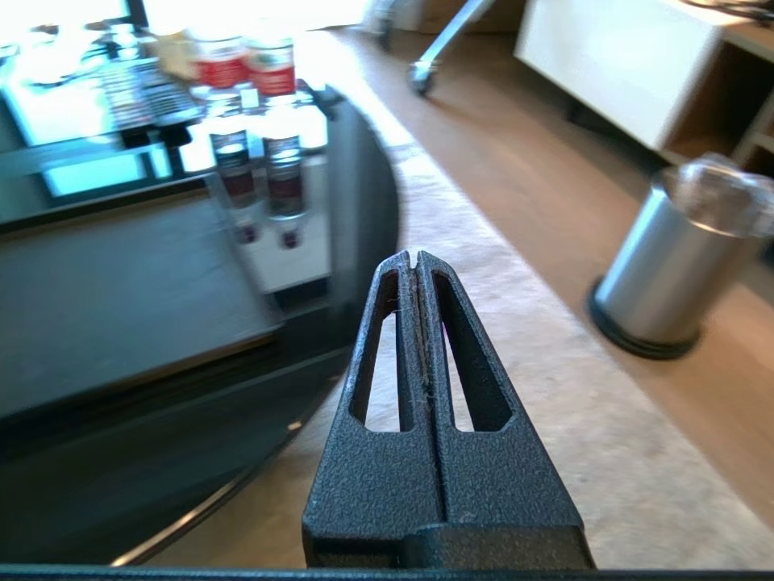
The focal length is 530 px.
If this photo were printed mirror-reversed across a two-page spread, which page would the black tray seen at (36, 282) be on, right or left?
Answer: right
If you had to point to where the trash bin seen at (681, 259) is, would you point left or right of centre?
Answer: right
